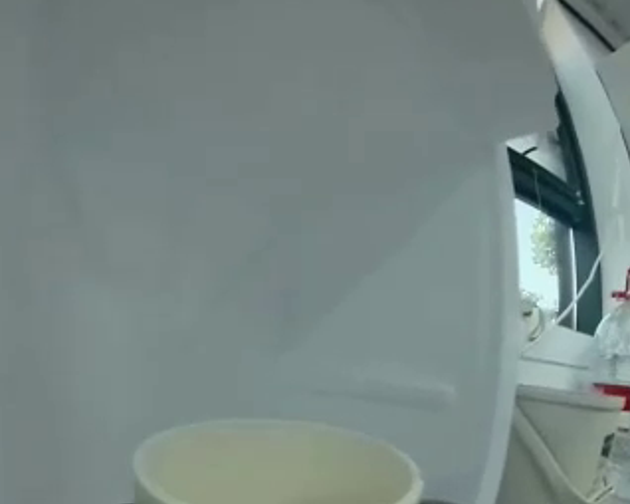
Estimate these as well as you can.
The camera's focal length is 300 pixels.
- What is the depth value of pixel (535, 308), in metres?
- Approx. 0.64 m
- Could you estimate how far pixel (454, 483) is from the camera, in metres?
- Approx. 0.13 m
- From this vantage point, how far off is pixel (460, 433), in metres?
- Approx. 0.14 m
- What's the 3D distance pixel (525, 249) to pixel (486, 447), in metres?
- Approx. 1.38 m
